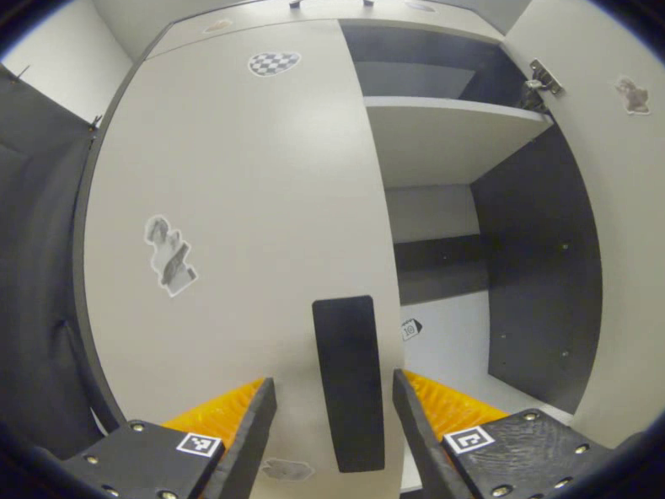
<question>Let me know how far beyond point (227, 351) point (452, 95) sits along the viewing direction. Use inches.</question>
<answer>roughly 10.5 in</answer>
<question>What's the camera depth reading for point (481, 360)? Use inches.</question>
<answer>roughly 18.3 in</answer>
<question>Estimate the camera's range to point (179, 138). Use inches.</question>
<answer>roughly 6.2 in</answer>
<question>Camera-wise, point (378, 231) or point (533, 120), which is closer?</question>
<answer>point (378, 231)</answer>
<question>Checking: how far is point (528, 152) from my camera right now? Use inches.</question>
<answer>roughly 11.1 in</answer>
<question>Find the distance between point (481, 360) and point (378, 231). Use inches.</question>
<answer>roughly 20.1 in</answer>
